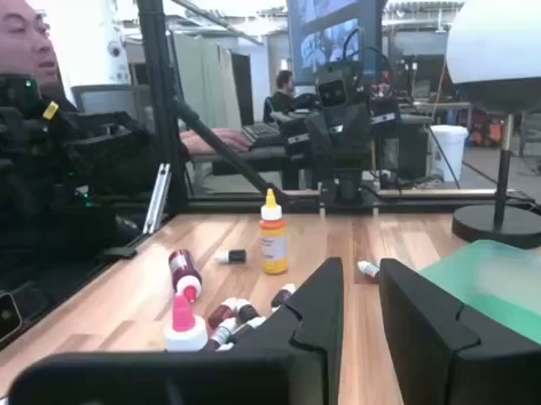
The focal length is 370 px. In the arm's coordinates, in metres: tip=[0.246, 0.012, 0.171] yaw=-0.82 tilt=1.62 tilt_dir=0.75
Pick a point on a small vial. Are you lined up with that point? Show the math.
Small vial: pixel (226, 310)
Spot straight below the gripper: below the image
Offset right in the image ≈ -0.114 m
Offset up in the image ≈ 0.261 m
Image right, in the arm's axes = (cos(yaw), sin(yaw)) = (cos(-0.82), sin(-0.82)) = (0.682, -0.731)
Image up, in the arm's axes = (-sin(yaw), cos(yaw)) = (0.731, 0.682)
Move = offset right × image right + offset up × image up = -0.114 × (0.682, -0.731) + 0.261 × (0.731, 0.682) = (0.113, 0.261) m
New position = tip + move = (0.246, 0.012) + (0.113, 0.261) = (0.359, 0.273) m
Length of the move = √(0.113² + 0.261²) = 0.284 m
Lined up (within 0.02 m)? 0.284 ≥ 0.02, so no
